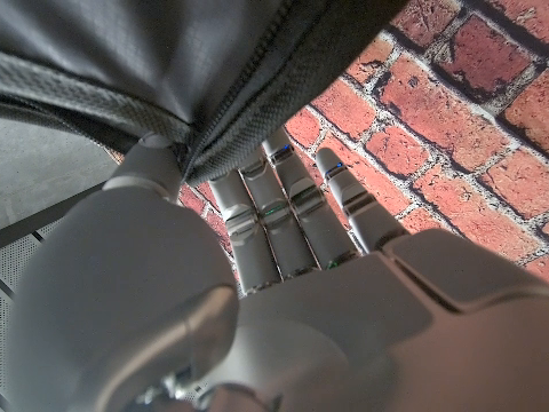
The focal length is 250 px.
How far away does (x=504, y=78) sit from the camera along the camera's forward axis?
12.72 inches

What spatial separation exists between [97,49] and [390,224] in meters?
0.111

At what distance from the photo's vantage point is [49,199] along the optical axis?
123.5 cm

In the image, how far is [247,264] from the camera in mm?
110

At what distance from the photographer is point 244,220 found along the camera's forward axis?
0.398 feet

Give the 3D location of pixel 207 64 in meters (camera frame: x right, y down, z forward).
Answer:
(-0.017, -0.033, 0.066)

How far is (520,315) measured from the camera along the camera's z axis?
5.1 centimetres

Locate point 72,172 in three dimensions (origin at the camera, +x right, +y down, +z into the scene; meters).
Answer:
(-1.002, -0.153, 1.249)

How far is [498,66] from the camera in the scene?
1.057 feet

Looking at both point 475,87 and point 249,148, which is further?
point 475,87

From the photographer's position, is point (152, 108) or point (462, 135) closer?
point (152, 108)

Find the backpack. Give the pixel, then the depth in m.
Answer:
[138, 69], 0.064 m

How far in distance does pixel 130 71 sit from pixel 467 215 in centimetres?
47.9

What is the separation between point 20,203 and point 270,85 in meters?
1.538

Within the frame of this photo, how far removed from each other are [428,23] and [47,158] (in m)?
1.400

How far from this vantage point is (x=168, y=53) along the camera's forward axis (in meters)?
0.063

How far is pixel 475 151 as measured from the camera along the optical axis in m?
0.361

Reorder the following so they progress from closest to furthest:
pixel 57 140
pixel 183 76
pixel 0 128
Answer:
pixel 183 76, pixel 0 128, pixel 57 140
